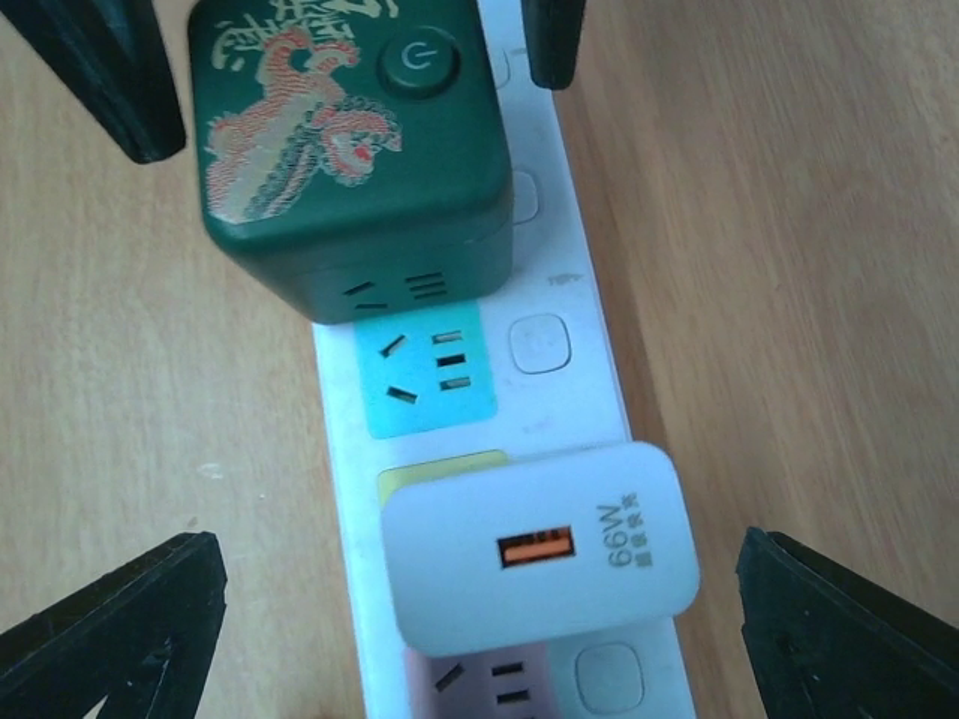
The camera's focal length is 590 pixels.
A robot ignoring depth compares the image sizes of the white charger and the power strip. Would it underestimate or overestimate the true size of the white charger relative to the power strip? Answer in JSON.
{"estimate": "overestimate"}

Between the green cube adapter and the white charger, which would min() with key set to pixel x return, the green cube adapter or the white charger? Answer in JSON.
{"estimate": "the green cube adapter"}

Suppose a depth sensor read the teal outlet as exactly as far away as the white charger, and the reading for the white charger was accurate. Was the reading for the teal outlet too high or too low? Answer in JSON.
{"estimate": "too low"}

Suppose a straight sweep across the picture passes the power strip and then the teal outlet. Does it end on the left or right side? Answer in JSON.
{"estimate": "left"}

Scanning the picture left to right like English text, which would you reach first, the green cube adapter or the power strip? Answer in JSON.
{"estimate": "the green cube adapter"}

